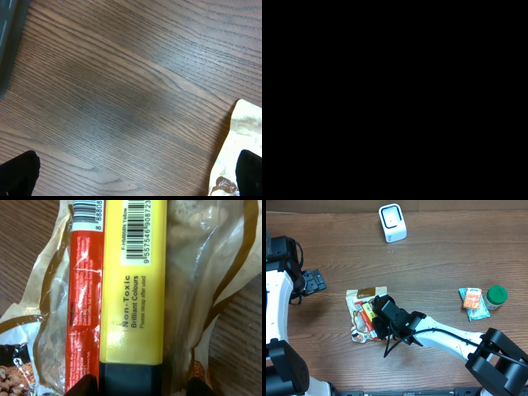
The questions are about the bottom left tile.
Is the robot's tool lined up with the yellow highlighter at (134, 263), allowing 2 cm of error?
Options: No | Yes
No
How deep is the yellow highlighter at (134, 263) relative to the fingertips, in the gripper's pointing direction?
1.7 cm
